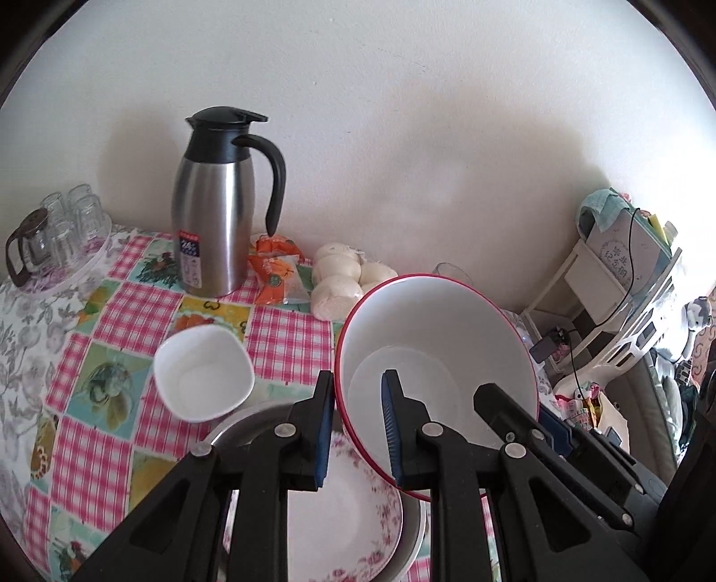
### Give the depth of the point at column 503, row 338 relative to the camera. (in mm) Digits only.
145

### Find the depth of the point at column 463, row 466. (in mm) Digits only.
61

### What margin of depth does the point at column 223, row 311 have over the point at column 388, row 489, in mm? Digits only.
145

